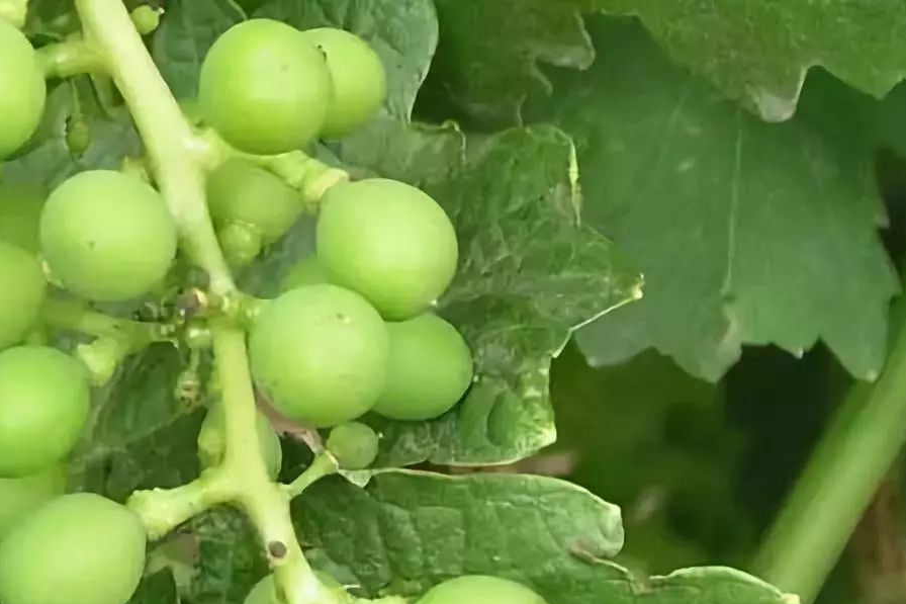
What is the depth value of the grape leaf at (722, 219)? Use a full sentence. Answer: The estimated depth of the grape leaf at (722, 219) from the camera is 30.8 centimetres.
